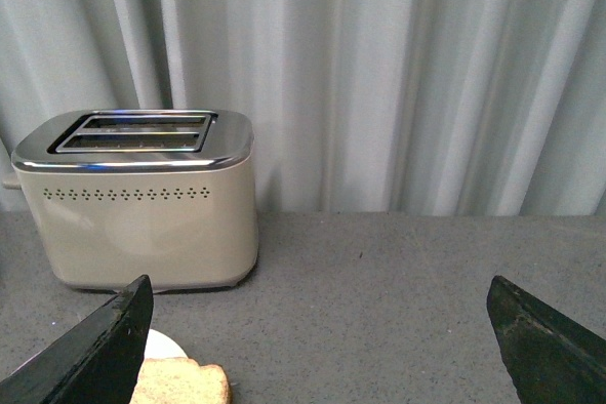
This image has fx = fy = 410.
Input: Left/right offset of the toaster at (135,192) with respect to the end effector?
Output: 0.152 metres to the left
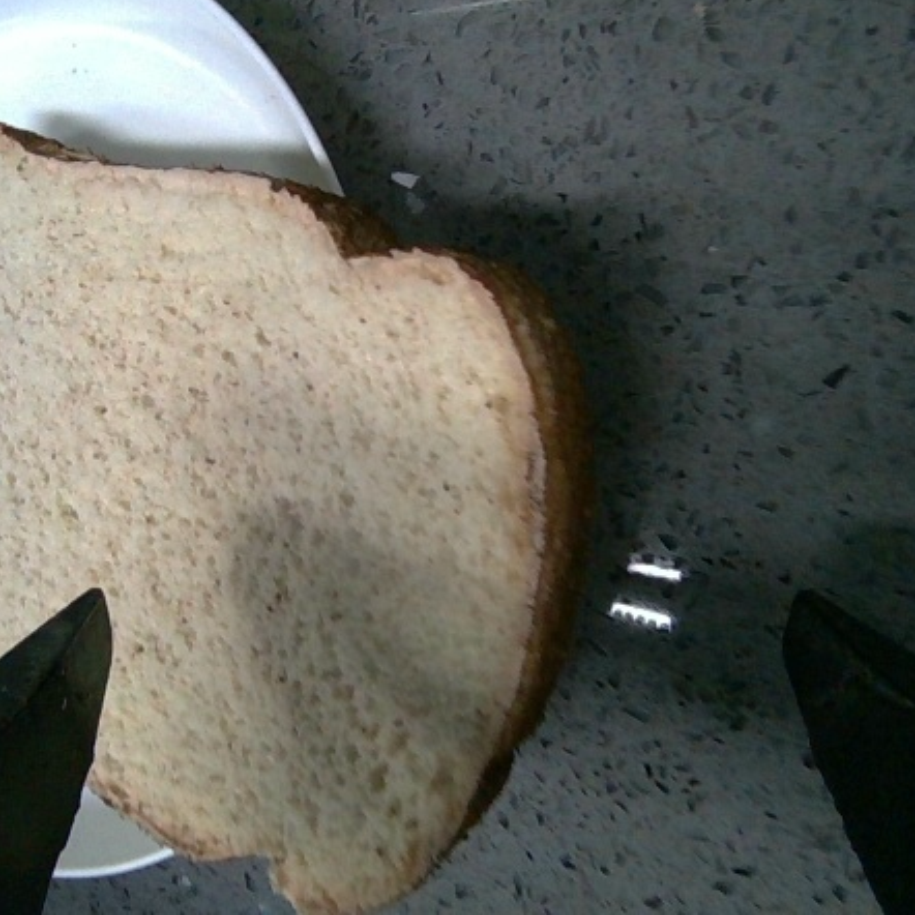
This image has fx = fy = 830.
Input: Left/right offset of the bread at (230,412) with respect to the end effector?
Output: 0.027 metres to the left
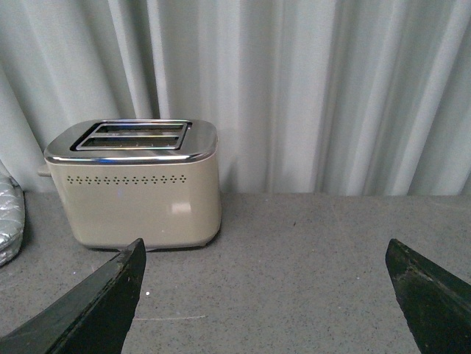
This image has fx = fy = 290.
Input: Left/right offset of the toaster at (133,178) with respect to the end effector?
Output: 0.152 metres to the left
